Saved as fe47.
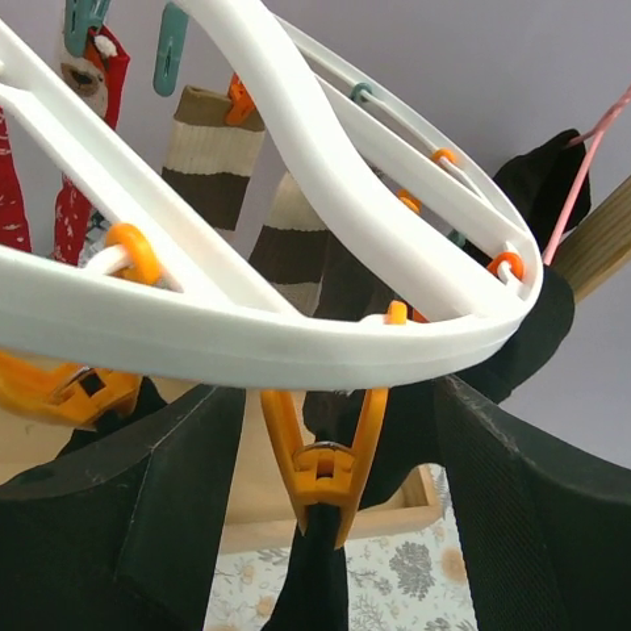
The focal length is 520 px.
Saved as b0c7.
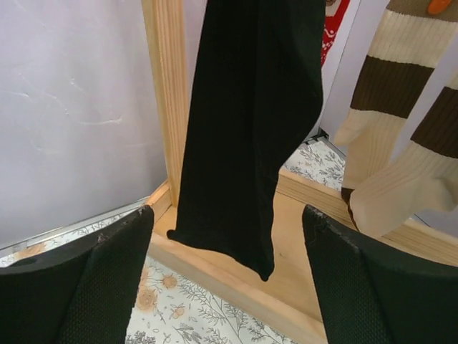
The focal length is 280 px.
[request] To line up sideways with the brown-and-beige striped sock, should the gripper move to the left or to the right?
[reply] right
